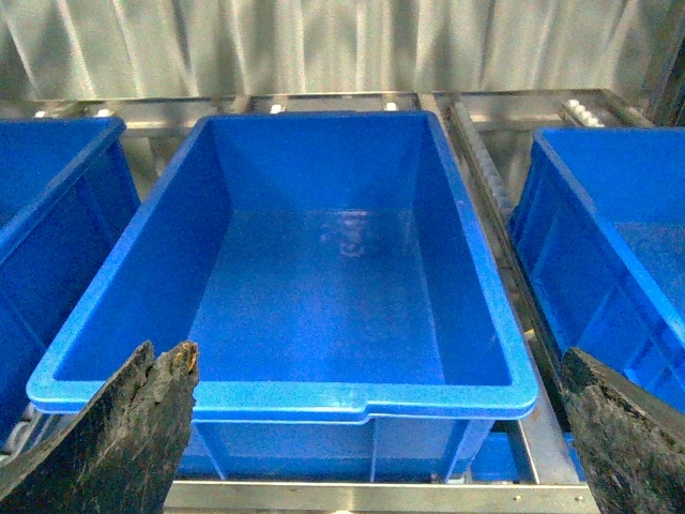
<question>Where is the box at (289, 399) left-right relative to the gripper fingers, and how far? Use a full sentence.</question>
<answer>Measured sideways from the fingers, the position of the box at (289, 399) is 43 mm to the left.</answer>
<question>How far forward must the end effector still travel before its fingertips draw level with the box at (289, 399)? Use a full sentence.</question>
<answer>Counting only the direction the gripper points, the box at (289, 399) is ahead of the jaw tips by 120 mm.</answer>
